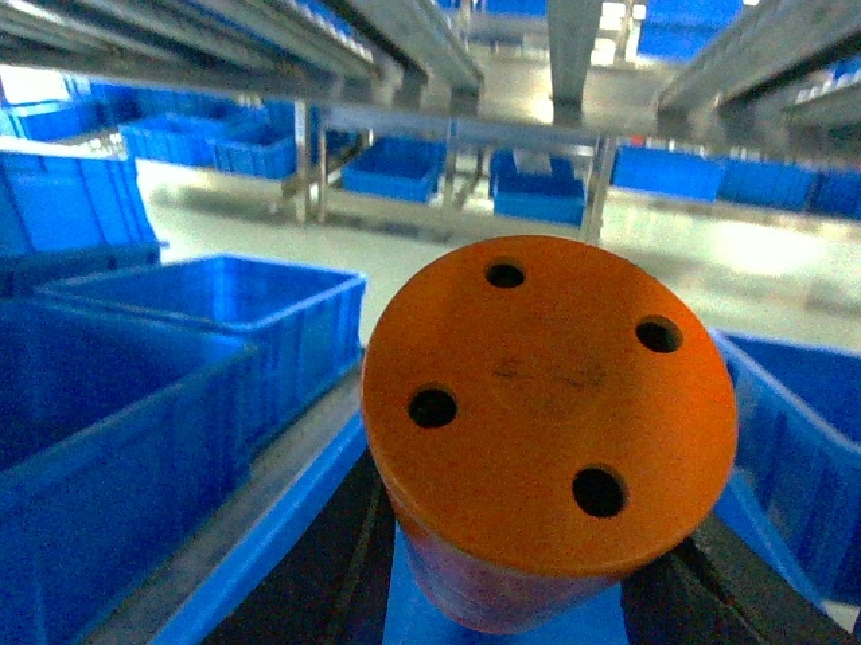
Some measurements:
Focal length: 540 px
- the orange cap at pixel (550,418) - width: 46 millimetres
